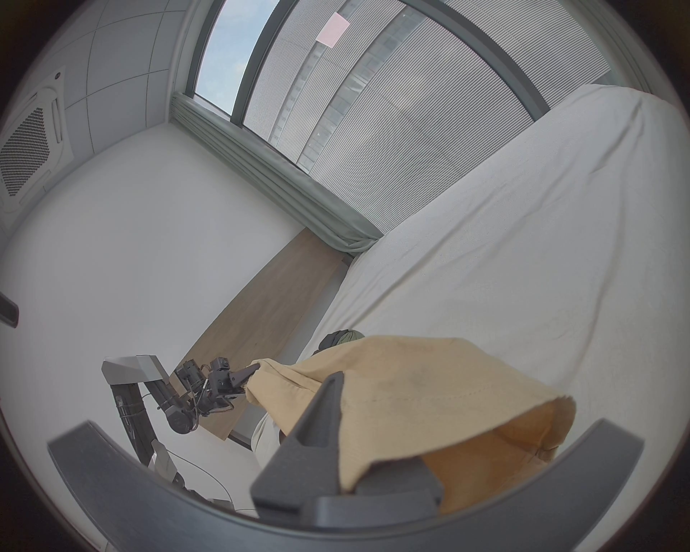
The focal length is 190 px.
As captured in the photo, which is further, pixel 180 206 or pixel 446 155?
pixel 180 206

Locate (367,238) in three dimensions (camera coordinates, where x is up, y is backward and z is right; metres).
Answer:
(0.287, -1.382, 0.170)

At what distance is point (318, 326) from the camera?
3.431 ft

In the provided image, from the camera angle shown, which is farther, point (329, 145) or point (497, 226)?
point (329, 145)

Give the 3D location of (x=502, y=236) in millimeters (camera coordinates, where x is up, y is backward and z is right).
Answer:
(97, -360, 380)

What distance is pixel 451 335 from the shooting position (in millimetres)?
330

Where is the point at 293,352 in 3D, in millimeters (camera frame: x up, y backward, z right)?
(-433, -1007, -293)

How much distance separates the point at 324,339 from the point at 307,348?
309mm

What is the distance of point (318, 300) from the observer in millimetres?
1226

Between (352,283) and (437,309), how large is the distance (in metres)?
0.717

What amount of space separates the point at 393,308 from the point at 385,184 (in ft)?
3.060

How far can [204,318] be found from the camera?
852 millimetres

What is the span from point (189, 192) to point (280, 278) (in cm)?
99.4

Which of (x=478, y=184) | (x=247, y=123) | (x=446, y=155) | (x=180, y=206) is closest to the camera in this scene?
(x=478, y=184)

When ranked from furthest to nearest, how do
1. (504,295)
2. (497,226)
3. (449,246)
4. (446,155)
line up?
(446,155) → (449,246) → (497,226) → (504,295)

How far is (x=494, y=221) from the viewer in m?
0.417

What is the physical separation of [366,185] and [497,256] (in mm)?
1065

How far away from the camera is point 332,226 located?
4.414 ft

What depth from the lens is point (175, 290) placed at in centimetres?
82.3

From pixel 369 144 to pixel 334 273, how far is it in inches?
36.30

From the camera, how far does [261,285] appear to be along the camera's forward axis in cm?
107.1

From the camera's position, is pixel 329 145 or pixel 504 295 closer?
pixel 504 295

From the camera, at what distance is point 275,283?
1120 mm
